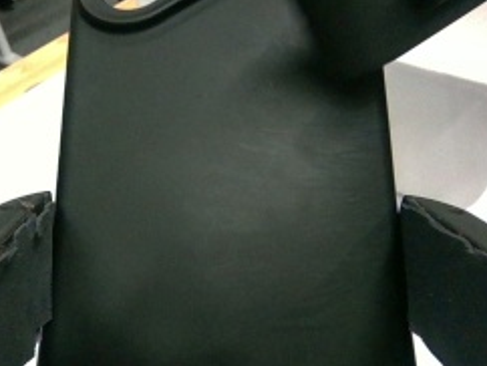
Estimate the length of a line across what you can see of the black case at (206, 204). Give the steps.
Physical size ≈ 6.5 cm
Endpoints: (59, 204), (395, 204)
Size in pixels = 395 - 59 = 336 px
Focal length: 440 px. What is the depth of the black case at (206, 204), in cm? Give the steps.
Distance = focal length * physical size / size in pixels = 440 * 6.5 / 336 = 8.5 cm
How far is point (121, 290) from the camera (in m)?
0.080
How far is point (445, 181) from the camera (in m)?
0.253
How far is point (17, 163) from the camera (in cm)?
34.6
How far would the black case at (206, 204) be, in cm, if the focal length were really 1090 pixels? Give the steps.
Distance = focal length * physical size / size in pixels = 1090 * 6.5 / 336 = 21.1 cm
